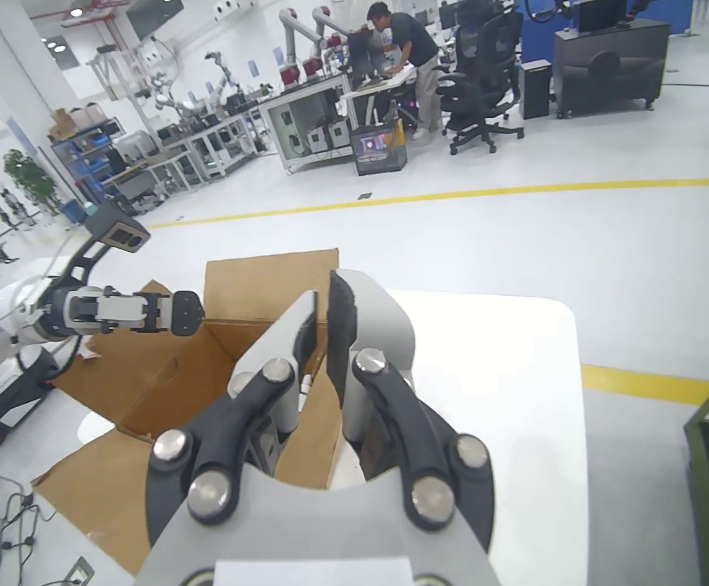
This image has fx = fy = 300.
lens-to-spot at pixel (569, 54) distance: 2.6 m
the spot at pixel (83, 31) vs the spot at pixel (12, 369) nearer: The spot at pixel (12, 369)
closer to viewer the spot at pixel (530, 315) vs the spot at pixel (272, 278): The spot at pixel (272, 278)
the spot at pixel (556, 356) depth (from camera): 0.5 m
